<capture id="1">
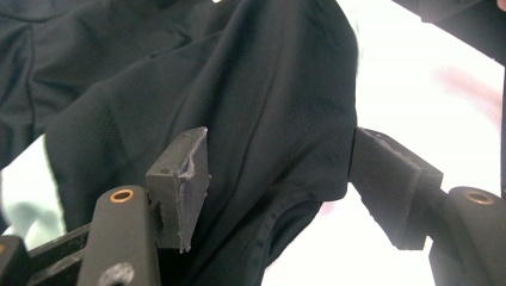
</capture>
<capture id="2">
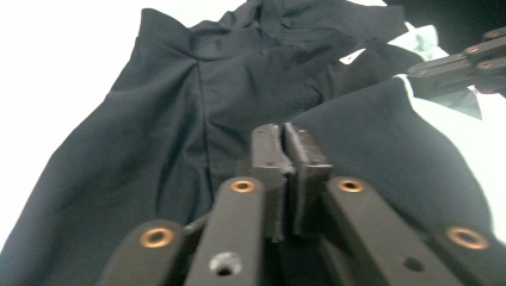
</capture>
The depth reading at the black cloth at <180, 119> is 167 mm.
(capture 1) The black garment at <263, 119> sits 170 mm from the camera.
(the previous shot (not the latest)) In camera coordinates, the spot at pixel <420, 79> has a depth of 279 mm.
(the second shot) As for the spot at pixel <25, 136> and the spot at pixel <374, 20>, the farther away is the spot at pixel <374, 20>.
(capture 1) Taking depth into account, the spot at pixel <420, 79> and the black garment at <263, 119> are 213 mm apart.
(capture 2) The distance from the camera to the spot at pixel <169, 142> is 158 mm.
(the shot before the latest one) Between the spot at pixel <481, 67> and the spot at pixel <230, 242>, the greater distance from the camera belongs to the spot at pixel <481, 67>.
